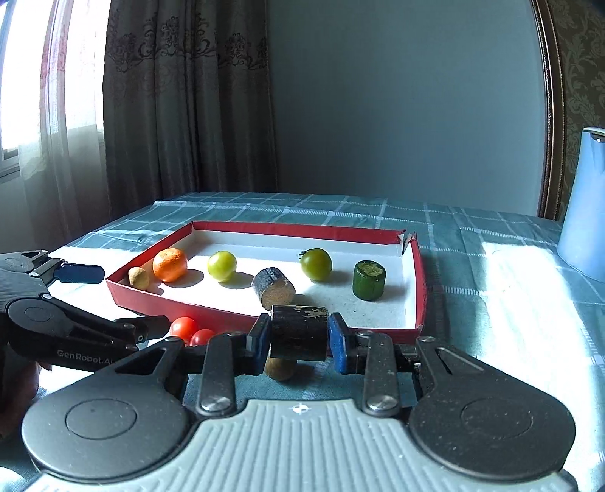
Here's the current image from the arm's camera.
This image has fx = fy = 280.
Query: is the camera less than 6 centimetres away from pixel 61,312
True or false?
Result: false
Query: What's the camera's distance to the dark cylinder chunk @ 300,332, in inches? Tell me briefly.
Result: In this image, the depth of the dark cylinder chunk @ 300,332 is roughly 5.1 inches.
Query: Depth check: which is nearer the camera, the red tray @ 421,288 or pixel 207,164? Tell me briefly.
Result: Of the red tray @ 421,288 and pixel 207,164, the shallower in depth is the red tray @ 421,288.
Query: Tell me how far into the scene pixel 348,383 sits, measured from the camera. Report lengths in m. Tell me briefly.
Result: Pixel 348,383 sits 0.183 metres from the camera.
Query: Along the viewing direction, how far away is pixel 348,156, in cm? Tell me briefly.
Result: Along the camera's viewing axis, pixel 348,156 is 118.6 centimetres out.
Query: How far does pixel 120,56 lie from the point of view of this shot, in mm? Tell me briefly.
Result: From the lens, pixel 120,56 is about 700 millimetres away.
